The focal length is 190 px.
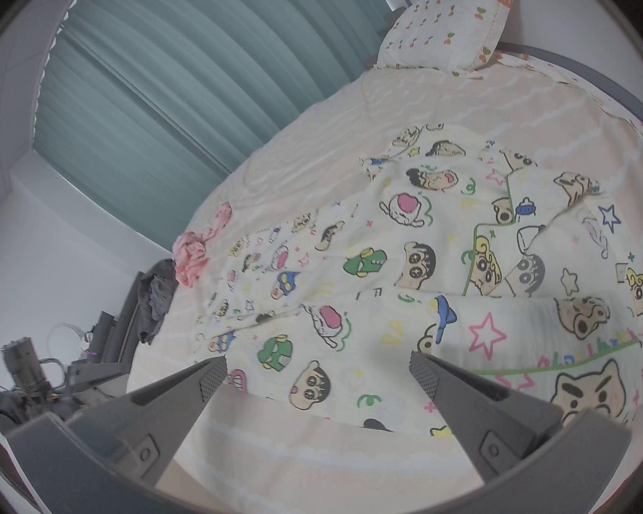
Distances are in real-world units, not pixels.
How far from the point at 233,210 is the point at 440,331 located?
0.692m

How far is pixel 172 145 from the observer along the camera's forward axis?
47.77 inches

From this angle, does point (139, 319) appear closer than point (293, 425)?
No

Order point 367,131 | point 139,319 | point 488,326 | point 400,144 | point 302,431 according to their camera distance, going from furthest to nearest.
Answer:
point 139,319
point 367,131
point 400,144
point 302,431
point 488,326

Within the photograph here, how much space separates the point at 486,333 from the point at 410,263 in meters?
0.088

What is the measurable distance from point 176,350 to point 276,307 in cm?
40.3

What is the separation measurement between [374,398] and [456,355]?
7.6cm

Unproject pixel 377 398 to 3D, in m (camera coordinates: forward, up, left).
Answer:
(0.134, -0.116, -0.047)

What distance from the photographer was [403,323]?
152 millimetres

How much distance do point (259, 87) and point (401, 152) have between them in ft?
4.347

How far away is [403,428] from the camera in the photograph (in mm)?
111

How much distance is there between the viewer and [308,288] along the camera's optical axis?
233 mm

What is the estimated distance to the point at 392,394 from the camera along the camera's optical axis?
12.9 centimetres

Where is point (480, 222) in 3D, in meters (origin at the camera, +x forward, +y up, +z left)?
(0.146, 0.032, -0.144)

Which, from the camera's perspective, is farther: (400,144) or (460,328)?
(400,144)

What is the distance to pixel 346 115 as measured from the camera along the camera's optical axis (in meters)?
0.520

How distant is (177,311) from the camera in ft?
1.757

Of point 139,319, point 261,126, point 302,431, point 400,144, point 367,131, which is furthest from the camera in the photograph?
point 261,126

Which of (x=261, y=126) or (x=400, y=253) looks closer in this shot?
(x=400, y=253)

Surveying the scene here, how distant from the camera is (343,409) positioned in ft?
0.471

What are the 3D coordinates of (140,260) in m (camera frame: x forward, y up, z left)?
(1.866, -0.033, 2.277)

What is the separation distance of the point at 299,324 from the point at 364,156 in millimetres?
288

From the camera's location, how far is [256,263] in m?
0.345
